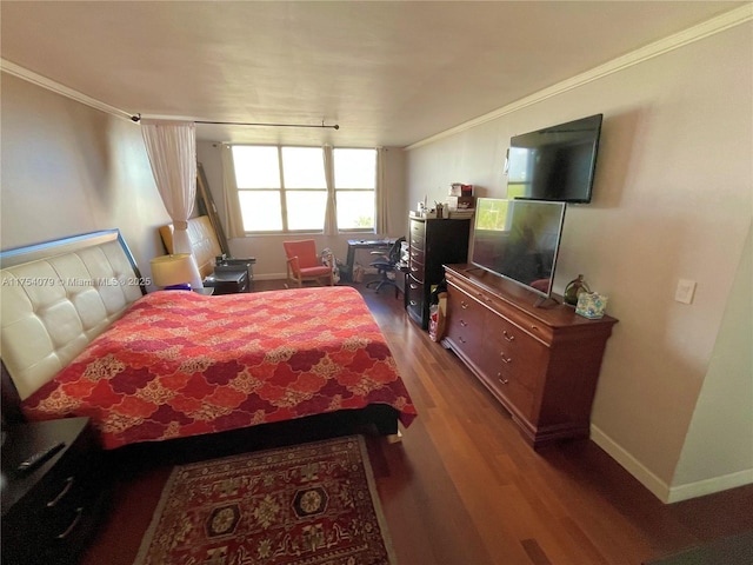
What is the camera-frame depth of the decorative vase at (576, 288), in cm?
208.4
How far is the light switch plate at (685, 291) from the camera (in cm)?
156.4
